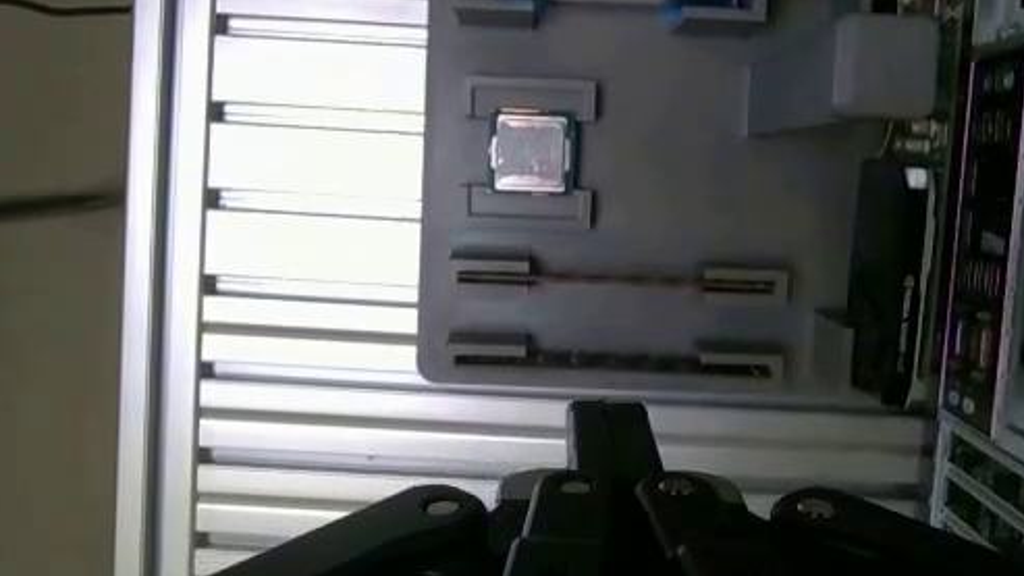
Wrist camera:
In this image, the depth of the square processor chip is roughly 35.2 centimetres.
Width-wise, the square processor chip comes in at 3.6 centimetres.
